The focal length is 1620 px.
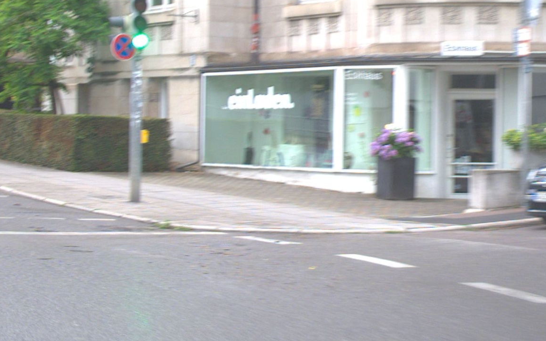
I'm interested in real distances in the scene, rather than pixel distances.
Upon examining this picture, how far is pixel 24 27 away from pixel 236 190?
8.19 meters

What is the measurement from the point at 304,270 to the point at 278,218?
25.4 ft

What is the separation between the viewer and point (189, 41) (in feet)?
111

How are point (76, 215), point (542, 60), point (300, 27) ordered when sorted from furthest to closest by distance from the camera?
point (300, 27) > point (542, 60) > point (76, 215)

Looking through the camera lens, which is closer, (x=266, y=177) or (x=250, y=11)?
(x=266, y=177)

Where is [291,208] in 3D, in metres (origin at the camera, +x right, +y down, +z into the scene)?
(0.30, 0.60, 25.32)

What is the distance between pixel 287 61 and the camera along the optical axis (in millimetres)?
32562

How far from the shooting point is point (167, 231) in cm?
2217

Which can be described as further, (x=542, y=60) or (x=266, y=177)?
(x=266, y=177)

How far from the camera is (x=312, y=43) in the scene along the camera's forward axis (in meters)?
31.8

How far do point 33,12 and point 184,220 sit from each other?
13876 millimetres

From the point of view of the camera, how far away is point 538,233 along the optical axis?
839 inches

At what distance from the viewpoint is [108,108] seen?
3705 centimetres

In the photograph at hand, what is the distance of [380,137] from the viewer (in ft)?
94.0

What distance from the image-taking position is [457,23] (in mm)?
27858

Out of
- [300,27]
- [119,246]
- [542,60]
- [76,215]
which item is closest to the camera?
[119,246]

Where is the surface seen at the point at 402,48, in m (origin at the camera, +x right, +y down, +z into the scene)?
(2.28, -2.14, 28.49)

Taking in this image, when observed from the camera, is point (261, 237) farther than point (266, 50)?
No

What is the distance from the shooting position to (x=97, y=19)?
3555 cm

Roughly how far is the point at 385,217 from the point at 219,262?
7770mm

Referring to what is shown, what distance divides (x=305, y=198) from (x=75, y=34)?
33.3 feet

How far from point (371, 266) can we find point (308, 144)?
595 inches

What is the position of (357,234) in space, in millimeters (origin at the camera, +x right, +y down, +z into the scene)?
(1074, 815, 20713)
